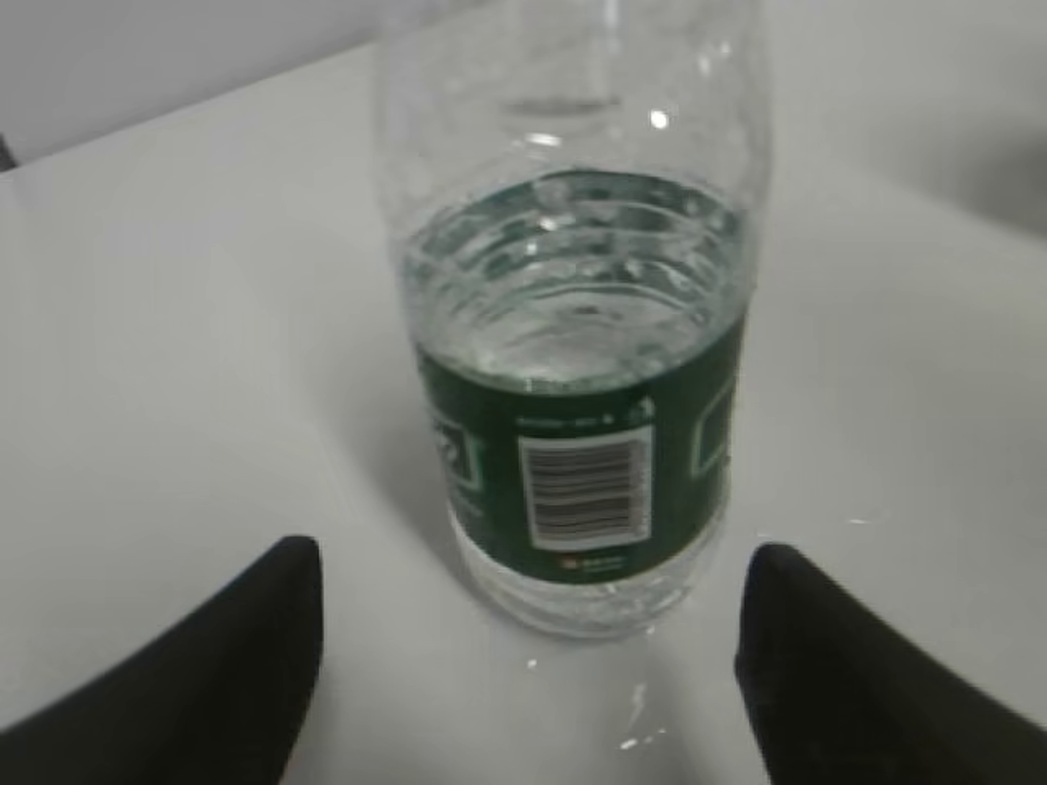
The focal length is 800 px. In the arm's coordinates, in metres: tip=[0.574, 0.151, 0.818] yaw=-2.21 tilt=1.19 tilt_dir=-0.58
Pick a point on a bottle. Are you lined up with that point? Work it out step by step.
Bottle: pixel (579, 375)
Where the gripper would land if lowered straight down: (570, 736)
Offset right in the picture ≈ 0.009 m
Offset up in the picture ≈ 0.020 m
Picture right, in the arm's axes = (cos(yaw), sin(yaw)) = (cos(-2.21), sin(-2.21)) = (-0.597, -0.803)
Picture up, in the arm's axes = (-sin(yaw), cos(yaw)) = (0.803, -0.597)
Move = offset right · picture right + offset up · picture up = 0.009 · (-0.597, -0.803) + 0.020 · (0.803, -0.597) = (0.011, -0.019) m
Goal = tip + move = (0.574, 0.151) + (0.011, -0.019) = (0.585, 0.132) m
Distance to move = √(0.011² + (-0.019)²) = 0.022 m
Lined up (within 0.02 m)? 0.022 ≥ 0.02, so no
